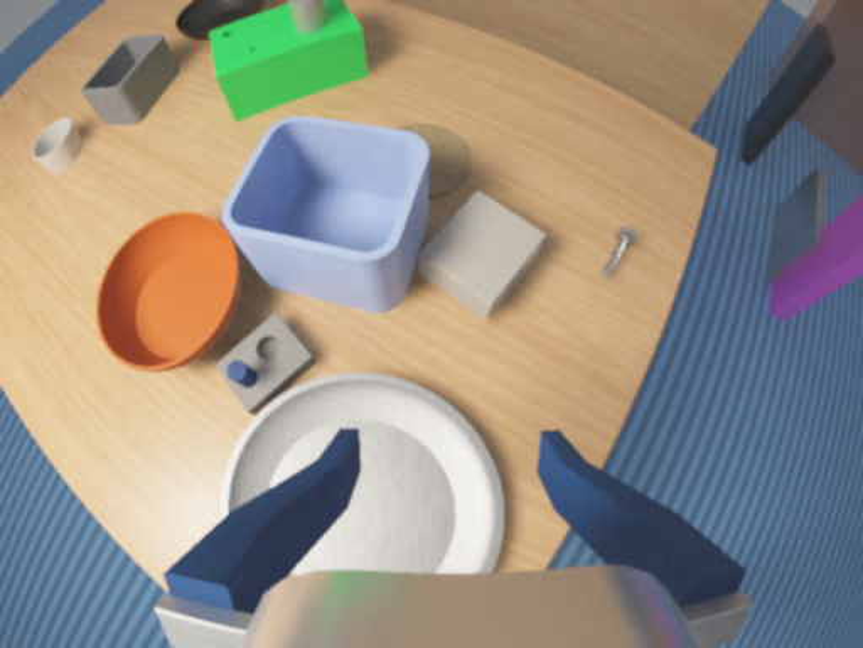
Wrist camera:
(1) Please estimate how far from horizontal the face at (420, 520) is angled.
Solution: 0°
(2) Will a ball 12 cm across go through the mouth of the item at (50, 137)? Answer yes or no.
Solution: no
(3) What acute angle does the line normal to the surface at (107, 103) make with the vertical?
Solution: 90°
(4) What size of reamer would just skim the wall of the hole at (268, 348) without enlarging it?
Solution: 2 cm
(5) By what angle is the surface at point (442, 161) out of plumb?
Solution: 90°
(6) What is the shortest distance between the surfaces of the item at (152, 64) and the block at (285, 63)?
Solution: 8 cm
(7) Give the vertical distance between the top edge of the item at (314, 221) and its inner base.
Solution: 8 cm
